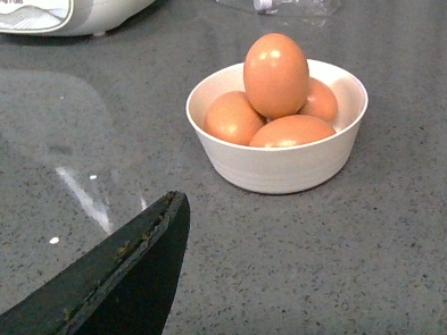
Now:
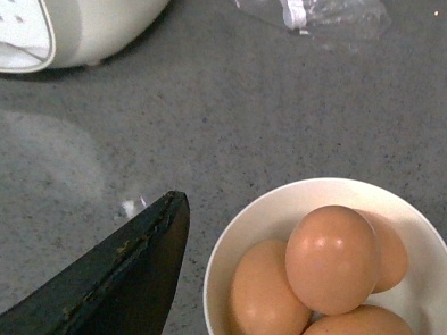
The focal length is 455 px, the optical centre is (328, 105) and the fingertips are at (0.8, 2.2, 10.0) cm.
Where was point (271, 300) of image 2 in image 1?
[235, 116]
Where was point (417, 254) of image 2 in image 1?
[345, 101]
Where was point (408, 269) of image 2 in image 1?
[339, 114]
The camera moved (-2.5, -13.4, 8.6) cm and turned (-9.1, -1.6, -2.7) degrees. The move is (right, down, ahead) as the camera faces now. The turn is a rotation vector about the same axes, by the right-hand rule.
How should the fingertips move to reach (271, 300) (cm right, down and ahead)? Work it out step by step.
Same point in image 1: (235, 116)
Lens distortion: small
Without the rotation = (235, 116) rotated by (9.1, 1.6, 2.7) degrees = (249, 39)
Parallax in y = 39 - 300 = -261 px
Pixels from centre = 39 - 105 = -66 px
Depth = (focal length * move down - pixels from centre * move ahead) / parallax = (455 * (-13.4) - (-66) * 8.6) / (-261) = (-6097 - (-567.6)) / (-261) = -5529.4 / (-261) = 21.2 cm
Right of the camera = (x - centre x) * depth / focal length = (271 - 328) * 21.2 / 455 = -2.7 cm
Down from the camera = (y - centre y) * depth / focal length = (300 - 105) * 21.2 / 455 = 9.1 cm
Offset = (right, down, depth) - fingertips = (-2.7, 9.1, 21.2) - (0.8, 2.2, 10.0) = (-3.5, 6.9, 11.2) cm
Between the fingers? no
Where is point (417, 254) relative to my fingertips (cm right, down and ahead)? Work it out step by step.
Same point in image 1: (345, 101)
Lens distortion: small
Without the rotation = (345, 101) rotated by (9.1, 1.6, 2.7) degrees = (360, 29)
Parallax in y = 29 - 254 = -225 px
Pixels from centre = 29 - 105 = -76 px
Depth = (focal length * move down - pixels from centre * move ahead) / parallax = (455 * (-13.4) - (-76) * 8.6) / (-225) = (-6097 - (-653.6)) / (-225) = -5443.4 / (-225) = 24.2 cm
Right of the camera = (x - centre x) * depth / focal length = (417 - 328) * 24.2 / 455 = 4.7 cm
Down from the camera = (y - centre y) * depth / focal length = (254 - 105) * 24.2 / 455 = 7.9 cm
Offset = (right, down, depth) - fingertips = (4.7, 7.9, 24.2) - (0.8, 2.2, 10.0) = (3.9, 5.7, 14.2) cm
Between the fingers? no
